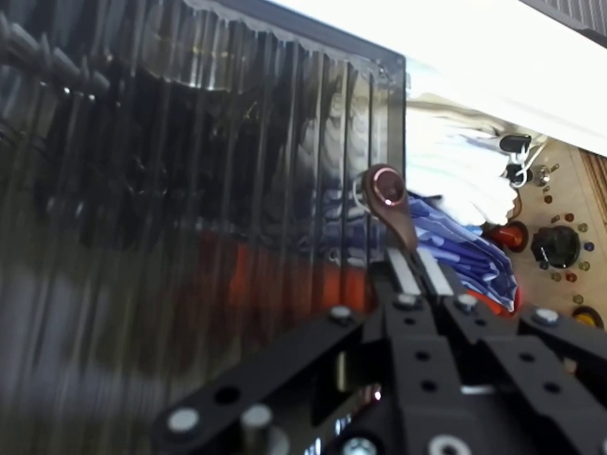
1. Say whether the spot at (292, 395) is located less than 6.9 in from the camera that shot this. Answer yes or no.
yes
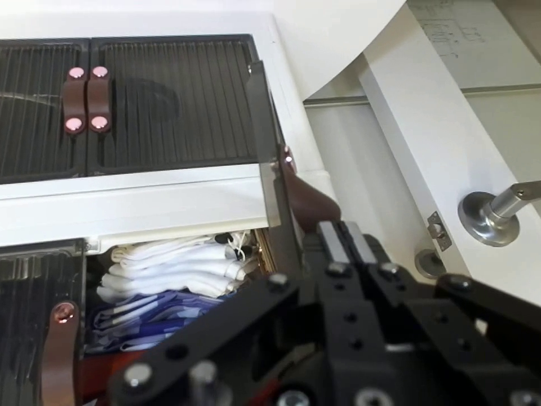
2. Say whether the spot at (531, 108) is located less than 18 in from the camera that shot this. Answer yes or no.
no
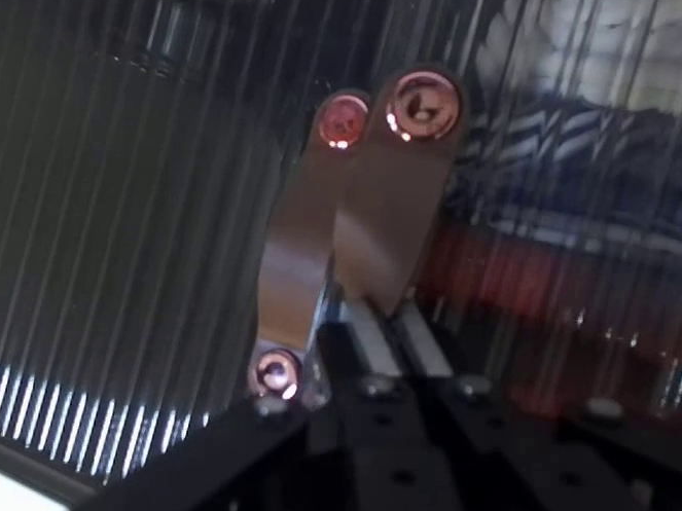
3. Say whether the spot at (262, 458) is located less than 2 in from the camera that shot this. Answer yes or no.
no
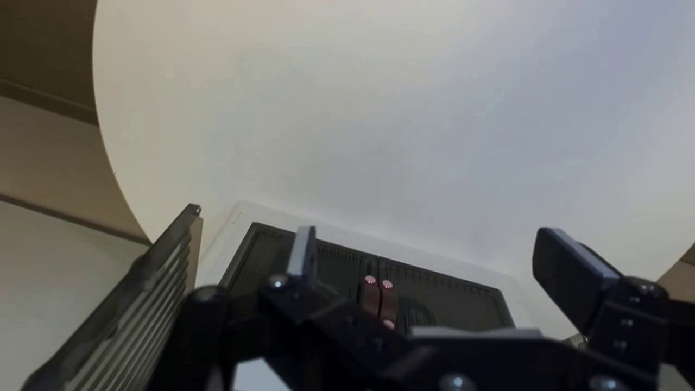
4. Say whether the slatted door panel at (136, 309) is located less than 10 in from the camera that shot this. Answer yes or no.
yes
